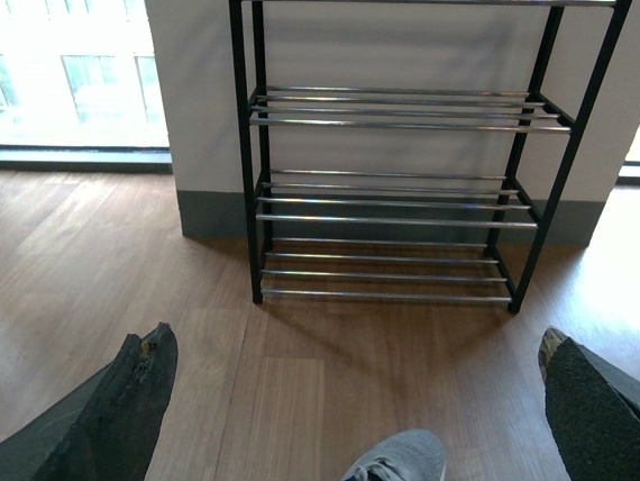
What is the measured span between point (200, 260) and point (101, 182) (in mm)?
547

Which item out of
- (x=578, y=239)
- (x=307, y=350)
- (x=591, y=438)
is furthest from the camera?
(x=578, y=239)

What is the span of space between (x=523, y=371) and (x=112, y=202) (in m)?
1.049

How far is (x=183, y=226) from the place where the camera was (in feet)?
3.447

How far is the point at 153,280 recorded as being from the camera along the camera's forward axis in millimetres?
899

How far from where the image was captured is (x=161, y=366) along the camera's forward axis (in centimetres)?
8.9

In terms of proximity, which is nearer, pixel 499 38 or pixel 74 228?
pixel 499 38

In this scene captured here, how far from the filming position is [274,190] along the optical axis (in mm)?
1015

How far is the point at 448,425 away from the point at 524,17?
2.260 ft

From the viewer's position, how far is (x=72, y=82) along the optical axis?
151.4 centimetres

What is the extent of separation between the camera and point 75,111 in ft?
5.129

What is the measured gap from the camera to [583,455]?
3.29 inches

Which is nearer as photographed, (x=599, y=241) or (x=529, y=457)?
(x=529, y=457)

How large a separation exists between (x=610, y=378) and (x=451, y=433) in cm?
62.1

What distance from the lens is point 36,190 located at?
1244 mm

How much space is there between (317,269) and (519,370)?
42.5 centimetres

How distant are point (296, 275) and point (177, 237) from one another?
32.2cm

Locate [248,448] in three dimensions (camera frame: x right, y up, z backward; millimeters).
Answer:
(-98, -286, -608)

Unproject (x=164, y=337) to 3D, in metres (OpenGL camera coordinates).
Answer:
(-0.032, -0.020, -0.091)

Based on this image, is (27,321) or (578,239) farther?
(578,239)

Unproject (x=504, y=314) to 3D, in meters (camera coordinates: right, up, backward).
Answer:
(0.343, -0.137, -0.833)

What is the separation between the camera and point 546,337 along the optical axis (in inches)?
3.85

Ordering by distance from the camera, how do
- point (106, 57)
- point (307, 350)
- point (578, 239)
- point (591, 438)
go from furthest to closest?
1. point (106, 57)
2. point (578, 239)
3. point (307, 350)
4. point (591, 438)
